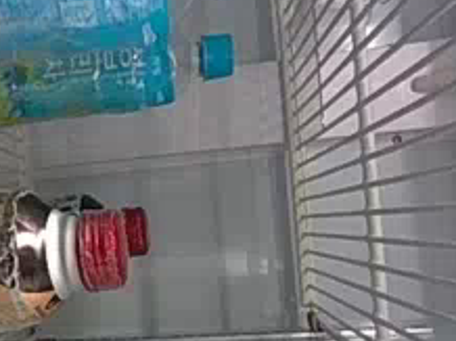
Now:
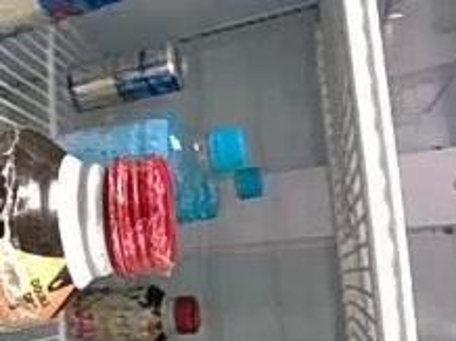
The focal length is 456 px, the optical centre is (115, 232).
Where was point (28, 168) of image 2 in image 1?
moved
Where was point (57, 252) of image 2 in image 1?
moved
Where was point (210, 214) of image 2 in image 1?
[164, 98]
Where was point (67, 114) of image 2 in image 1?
out of view
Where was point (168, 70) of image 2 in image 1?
out of view
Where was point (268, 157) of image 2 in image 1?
hidden
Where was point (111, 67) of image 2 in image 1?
out of view
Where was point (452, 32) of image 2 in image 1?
out of view
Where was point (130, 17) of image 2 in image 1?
out of view
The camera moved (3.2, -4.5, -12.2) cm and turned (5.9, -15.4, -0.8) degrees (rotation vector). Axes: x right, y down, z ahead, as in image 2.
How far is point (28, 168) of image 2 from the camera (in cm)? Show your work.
Same point in image 1: it moved, so can't triangulate
Estimated depth ~ 13.3 cm
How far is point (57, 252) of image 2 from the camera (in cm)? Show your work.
Same point in image 1: it moved, so can't triangulate
Estimated depth ~ 13.3 cm
